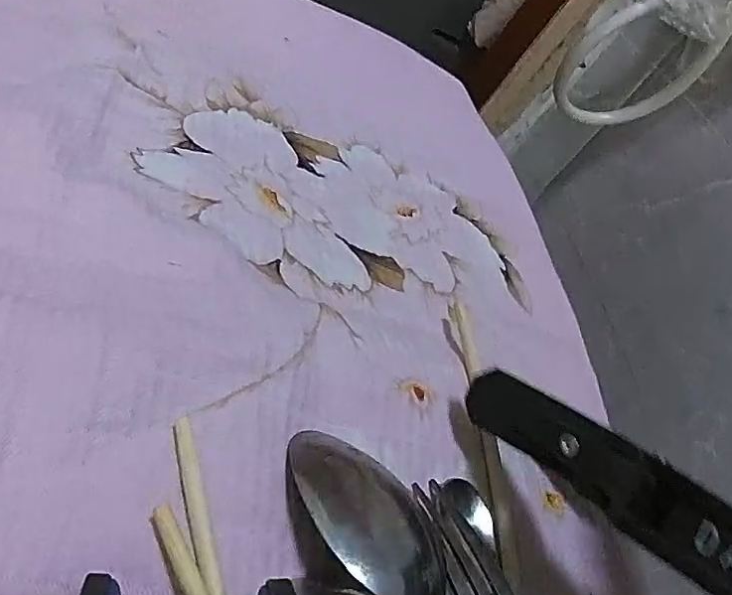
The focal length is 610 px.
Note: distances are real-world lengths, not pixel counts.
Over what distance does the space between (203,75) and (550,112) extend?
73.0 centimetres

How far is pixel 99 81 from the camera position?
0.224m

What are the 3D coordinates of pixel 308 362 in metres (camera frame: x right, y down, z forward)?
(-0.017, 0.019, 0.179)

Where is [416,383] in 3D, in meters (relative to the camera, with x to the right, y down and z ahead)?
(0.017, 0.028, 0.201)

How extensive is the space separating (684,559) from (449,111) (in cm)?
33.7

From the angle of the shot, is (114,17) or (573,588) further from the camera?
(114,17)

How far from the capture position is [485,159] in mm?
381

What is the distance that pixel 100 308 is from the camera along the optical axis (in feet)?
0.495

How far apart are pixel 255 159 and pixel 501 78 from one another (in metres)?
0.780

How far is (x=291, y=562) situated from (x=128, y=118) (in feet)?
0.566

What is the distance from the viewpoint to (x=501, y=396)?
0.179m

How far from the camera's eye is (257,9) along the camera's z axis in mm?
351

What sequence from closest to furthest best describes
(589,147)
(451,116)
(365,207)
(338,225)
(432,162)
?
(338,225) < (365,207) < (432,162) < (451,116) < (589,147)

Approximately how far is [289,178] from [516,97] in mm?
750

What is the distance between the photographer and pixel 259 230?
21.2cm

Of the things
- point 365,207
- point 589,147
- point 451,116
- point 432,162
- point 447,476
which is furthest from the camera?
point 589,147

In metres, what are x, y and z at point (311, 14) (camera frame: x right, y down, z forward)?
(-0.024, -0.193, 0.384)

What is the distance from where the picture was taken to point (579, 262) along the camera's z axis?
884mm

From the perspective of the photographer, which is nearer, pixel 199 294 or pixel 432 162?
pixel 199 294

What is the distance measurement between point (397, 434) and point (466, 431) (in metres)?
0.031

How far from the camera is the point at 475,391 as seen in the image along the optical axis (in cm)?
18.4

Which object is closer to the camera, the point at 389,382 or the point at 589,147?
the point at 389,382

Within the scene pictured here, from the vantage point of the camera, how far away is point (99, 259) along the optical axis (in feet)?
0.531
